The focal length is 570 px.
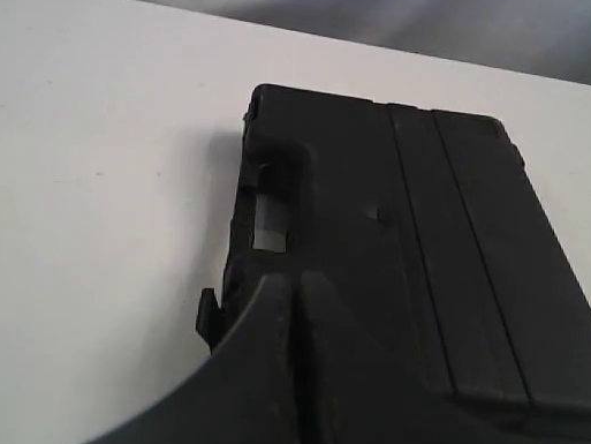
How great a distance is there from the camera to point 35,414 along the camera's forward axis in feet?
0.988

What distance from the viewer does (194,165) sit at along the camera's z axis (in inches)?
18.10

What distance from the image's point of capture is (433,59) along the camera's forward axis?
2.184ft

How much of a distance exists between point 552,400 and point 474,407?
0.041 meters

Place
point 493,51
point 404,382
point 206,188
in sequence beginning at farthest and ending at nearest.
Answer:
point 493,51 > point 206,188 > point 404,382

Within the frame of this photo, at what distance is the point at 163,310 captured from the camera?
1.173 ft

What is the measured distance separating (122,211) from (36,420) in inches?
6.11

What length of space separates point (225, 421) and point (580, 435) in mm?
296

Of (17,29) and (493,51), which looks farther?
(493,51)

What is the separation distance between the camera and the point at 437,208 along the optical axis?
1.260 feet

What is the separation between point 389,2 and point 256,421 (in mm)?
857

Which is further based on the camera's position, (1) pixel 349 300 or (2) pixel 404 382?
(1) pixel 349 300

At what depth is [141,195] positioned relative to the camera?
1.395ft

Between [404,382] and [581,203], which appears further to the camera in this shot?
[581,203]

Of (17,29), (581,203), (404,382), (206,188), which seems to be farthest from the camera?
(17,29)

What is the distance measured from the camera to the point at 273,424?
64mm

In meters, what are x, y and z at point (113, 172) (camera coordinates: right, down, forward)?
(-0.141, -0.038, 0.437)

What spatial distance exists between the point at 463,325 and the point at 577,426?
71mm

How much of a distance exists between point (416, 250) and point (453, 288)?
3.2 centimetres

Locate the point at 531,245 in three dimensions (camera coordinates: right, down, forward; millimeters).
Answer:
(154, 15, 375)

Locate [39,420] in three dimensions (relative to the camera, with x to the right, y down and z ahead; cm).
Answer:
(-13.1, 10.1, 30.0)

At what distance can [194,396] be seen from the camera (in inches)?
2.82

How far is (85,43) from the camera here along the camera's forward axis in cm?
56.1
